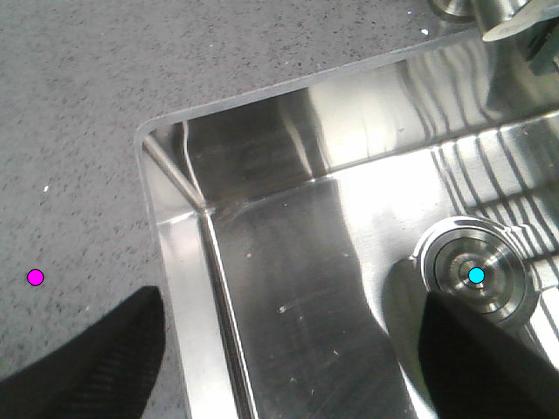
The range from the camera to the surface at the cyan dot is 49 cm.
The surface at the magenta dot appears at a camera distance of 30 cm.
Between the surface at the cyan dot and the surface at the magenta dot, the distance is 44 cm.
